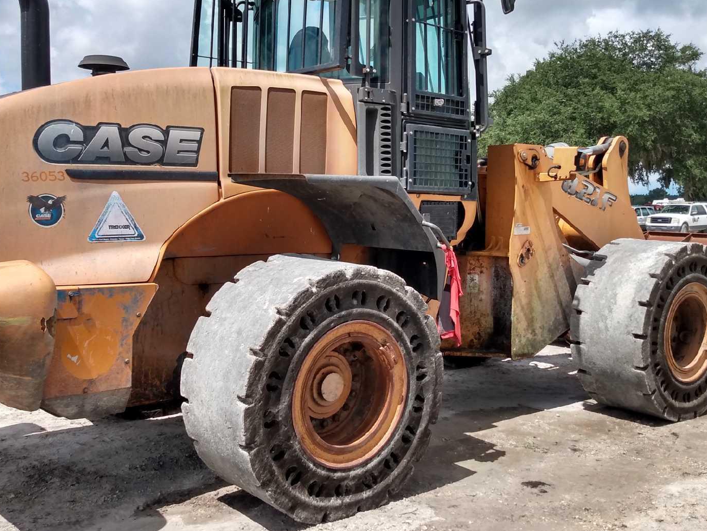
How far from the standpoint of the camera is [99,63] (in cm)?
442

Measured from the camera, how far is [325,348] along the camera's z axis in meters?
4.14

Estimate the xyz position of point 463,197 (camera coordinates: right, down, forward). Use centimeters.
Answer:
(78, -49, 591)

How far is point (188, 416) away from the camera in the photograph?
402 cm

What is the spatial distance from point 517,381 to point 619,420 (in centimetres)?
152

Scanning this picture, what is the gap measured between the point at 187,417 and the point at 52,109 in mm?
1638

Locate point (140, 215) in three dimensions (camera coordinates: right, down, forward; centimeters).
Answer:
(-108, -25, 416)

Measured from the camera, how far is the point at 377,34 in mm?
5288

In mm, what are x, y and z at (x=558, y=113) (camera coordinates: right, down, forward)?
(9365, -6968, 37722)

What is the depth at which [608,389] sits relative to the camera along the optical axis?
6166mm

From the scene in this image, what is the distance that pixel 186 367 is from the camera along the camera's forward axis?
4042mm

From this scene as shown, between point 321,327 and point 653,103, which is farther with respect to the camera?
point 653,103

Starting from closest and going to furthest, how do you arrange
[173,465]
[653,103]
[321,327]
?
[321,327] → [173,465] → [653,103]

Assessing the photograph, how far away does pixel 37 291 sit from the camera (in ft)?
11.6

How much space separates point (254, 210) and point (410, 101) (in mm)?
1461

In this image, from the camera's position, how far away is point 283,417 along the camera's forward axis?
392 centimetres

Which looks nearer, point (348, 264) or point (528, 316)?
point (348, 264)

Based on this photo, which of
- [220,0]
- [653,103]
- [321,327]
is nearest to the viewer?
[321,327]

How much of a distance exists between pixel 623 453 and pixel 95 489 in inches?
130

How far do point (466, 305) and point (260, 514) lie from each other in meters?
2.59

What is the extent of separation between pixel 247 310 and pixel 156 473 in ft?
5.10

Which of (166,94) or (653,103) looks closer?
(166,94)

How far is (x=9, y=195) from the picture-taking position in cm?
387
